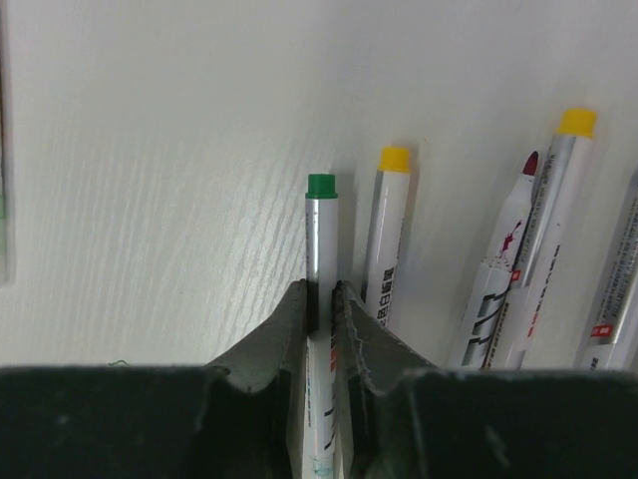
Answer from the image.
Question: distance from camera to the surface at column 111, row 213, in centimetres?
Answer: The camera is 17.3 cm from the surface at column 111, row 213.

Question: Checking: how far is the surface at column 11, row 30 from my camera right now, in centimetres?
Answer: Somewhere near 17.5 cm.

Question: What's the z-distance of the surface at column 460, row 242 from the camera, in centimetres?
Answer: 13.9 cm, roughly.

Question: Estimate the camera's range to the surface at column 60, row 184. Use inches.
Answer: 7.0 in.

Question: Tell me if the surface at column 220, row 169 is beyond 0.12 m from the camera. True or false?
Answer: True

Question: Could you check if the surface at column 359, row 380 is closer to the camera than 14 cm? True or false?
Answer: True

